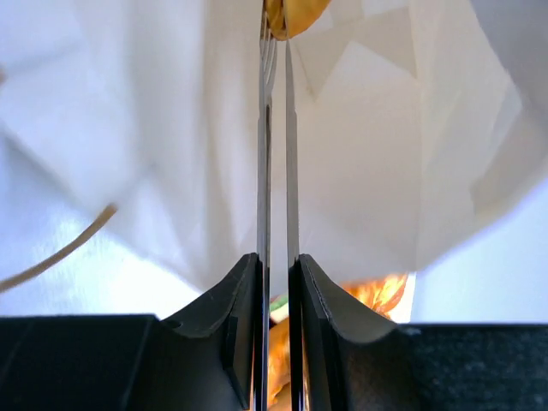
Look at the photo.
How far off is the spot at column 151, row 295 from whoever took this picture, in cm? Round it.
27
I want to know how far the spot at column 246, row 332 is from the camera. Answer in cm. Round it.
10
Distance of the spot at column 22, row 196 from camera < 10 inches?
yes
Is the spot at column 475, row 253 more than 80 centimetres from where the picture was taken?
no
